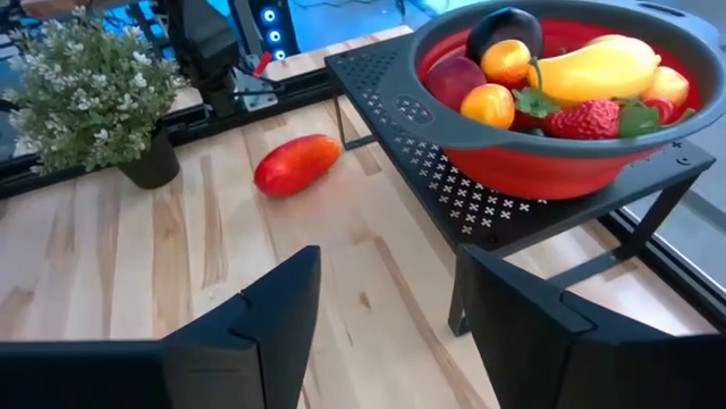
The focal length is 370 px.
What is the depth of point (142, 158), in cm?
47.9
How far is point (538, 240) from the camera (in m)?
0.255
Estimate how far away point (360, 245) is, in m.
0.422
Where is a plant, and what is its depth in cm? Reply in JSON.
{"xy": [87, 84], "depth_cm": 37.6}
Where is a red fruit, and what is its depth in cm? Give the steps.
Position in the image: (296, 163)
Edges: (257, 188), (336, 140)
Size in pixels = sqrt((336 - 257)^2 + (188 - 140)^2) = 92 px
Actual size: about 12.0 cm
Depth = focal length * actual size / size in pixels = 370 * 12.0 / 92 = 48.3 cm
